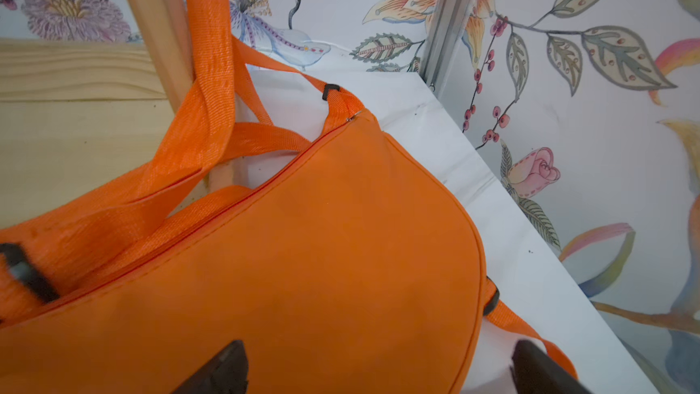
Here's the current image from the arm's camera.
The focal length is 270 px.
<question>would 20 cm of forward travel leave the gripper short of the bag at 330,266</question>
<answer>no</answer>
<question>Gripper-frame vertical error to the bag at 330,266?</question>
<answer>2.1 cm down</answer>
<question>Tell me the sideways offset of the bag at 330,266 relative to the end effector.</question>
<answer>3.2 cm left</answer>
